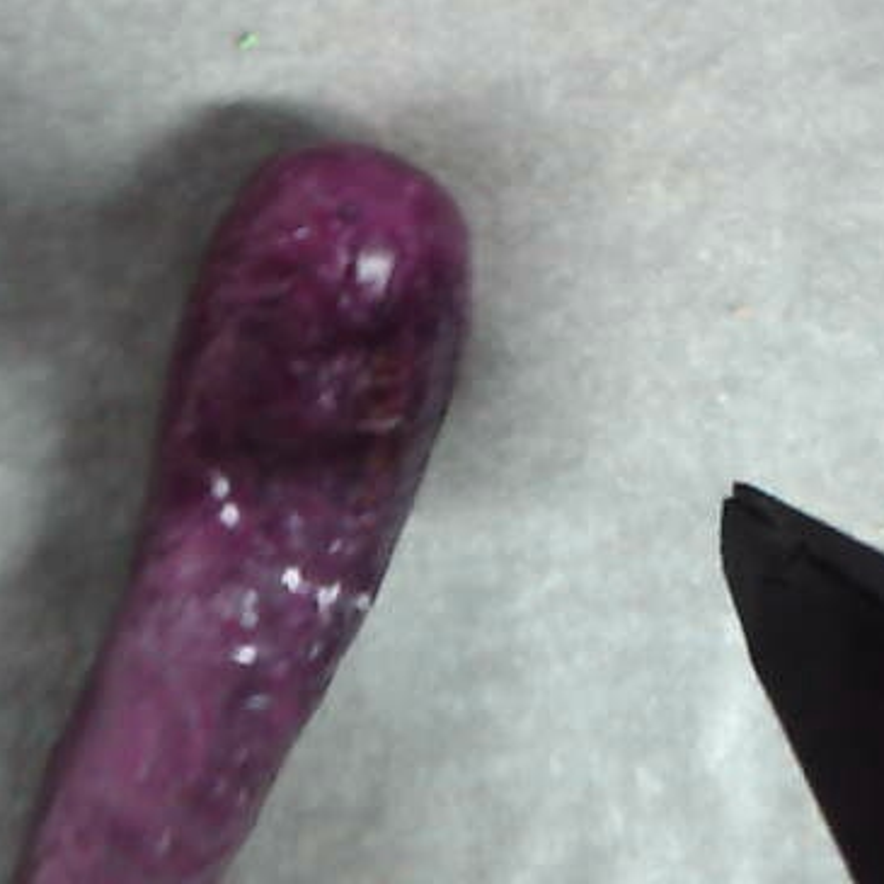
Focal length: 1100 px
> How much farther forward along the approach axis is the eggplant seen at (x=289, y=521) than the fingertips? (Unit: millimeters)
12 mm.
